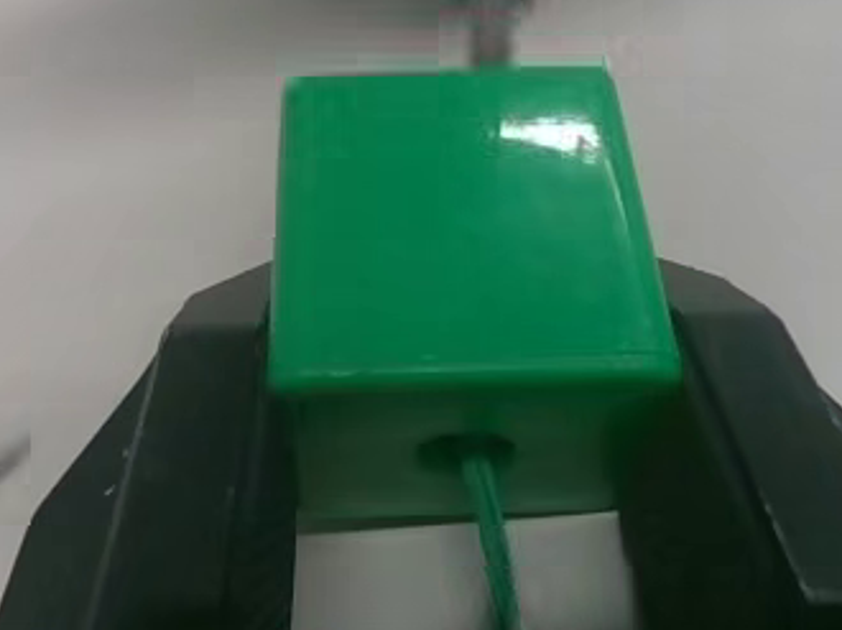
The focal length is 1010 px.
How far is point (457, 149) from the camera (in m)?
0.08
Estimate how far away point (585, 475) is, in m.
0.08
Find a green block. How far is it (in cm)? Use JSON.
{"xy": [468, 289], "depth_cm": 7.3}
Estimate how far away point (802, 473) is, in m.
0.06
